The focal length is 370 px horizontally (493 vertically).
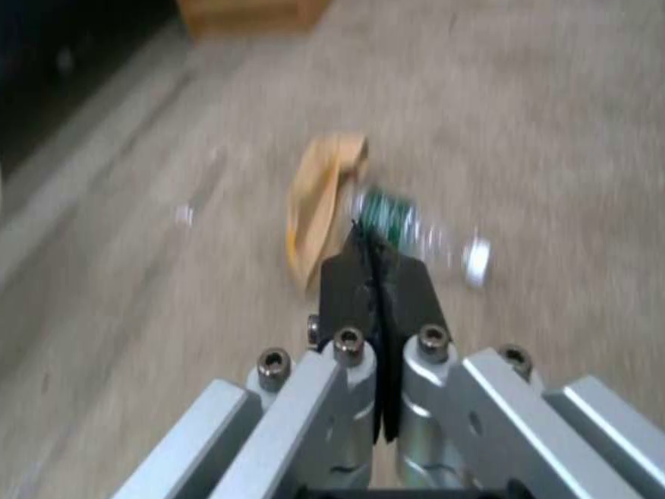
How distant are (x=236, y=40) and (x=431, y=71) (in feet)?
1.92

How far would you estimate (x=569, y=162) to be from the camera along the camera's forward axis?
0.48 metres

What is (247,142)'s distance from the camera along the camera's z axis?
2.318ft

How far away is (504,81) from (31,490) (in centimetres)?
77.2

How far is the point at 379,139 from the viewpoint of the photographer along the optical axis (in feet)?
1.98

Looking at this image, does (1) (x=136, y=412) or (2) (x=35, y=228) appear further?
(2) (x=35, y=228)

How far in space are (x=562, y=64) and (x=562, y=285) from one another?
34.4cm

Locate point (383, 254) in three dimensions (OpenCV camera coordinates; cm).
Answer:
(1.8, 0.1, 12.7)

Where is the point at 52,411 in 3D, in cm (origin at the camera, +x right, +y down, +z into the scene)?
(-36.3, 15.7, 47.5)

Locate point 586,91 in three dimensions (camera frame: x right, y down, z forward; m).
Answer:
(0.376, -0.175, 0.541)

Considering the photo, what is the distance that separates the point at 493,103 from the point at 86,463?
0.66m

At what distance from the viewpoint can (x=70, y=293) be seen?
59.6 cm

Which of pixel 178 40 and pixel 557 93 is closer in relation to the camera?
pixel 557 93

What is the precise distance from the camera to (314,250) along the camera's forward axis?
456 millimetres

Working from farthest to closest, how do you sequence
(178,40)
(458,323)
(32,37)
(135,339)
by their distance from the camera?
1. (178,40)
2. (32,37)
3. (135,339)
4. (458,323)

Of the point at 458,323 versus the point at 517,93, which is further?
the point at 517,93

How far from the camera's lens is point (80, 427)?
44.8 cm

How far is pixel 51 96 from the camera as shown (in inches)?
43.16

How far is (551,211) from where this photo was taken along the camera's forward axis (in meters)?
0.44

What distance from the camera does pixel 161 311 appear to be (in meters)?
0.52

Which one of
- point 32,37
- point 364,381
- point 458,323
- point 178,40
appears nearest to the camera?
point 364,381

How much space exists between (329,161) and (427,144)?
16.6cm

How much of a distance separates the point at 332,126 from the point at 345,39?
0.26m
